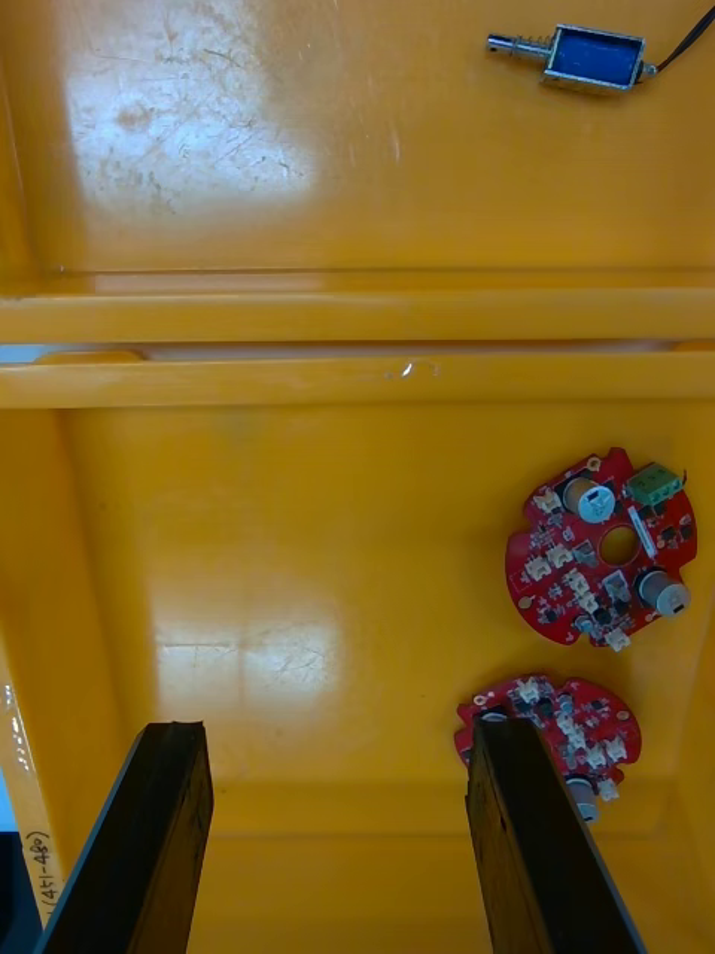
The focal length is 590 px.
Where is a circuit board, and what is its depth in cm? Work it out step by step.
Location: (559, 574)
Edges: (557, 641), (638, 471)
Apparent size = √((638 − 557)² + (641 − 471)²) = 188 px
True size ≈ 8.7 cm
Distance from the camera = focal length × true size / apparent size = 590 × 8.7 / 188 = 27.3 cm
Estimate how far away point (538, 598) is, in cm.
26.7
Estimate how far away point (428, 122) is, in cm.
21.8
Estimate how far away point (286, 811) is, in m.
0.33
